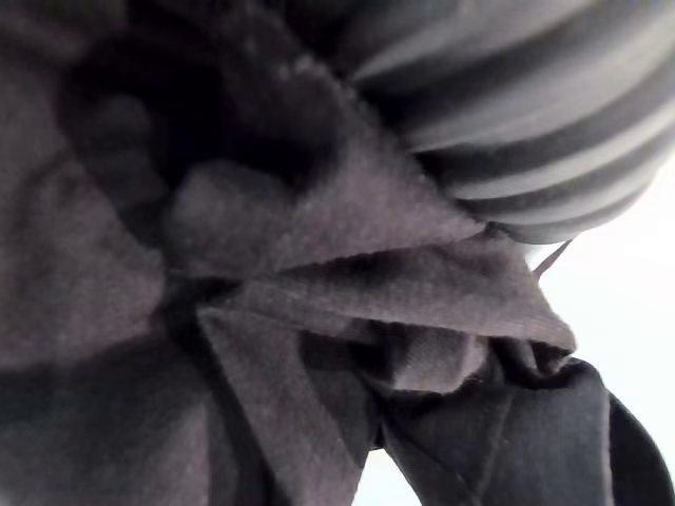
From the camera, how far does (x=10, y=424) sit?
0.150 ft

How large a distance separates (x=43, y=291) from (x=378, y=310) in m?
0.06

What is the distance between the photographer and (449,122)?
1.98 inches

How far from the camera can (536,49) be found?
4.0cm

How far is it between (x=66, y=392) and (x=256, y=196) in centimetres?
4.3

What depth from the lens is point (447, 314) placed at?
6.3 cm

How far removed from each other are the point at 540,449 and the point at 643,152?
0.07m

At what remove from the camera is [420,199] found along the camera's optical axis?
0.199ft

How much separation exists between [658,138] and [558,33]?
34mm

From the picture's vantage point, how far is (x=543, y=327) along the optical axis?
74 mm

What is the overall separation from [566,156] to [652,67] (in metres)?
0.01

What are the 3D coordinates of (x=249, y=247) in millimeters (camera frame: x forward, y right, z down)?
(55, -17, -3)

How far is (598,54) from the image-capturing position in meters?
0.04

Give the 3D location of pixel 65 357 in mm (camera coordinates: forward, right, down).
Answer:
(52, -46, 15)

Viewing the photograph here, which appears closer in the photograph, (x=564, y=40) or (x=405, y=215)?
(x=564, y=40)

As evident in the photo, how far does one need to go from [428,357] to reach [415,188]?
36 millimetres

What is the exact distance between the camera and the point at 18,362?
0.05 m

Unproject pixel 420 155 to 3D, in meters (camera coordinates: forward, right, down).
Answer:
(0.060, 0.014, -0.020)

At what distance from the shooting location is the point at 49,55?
49 mm
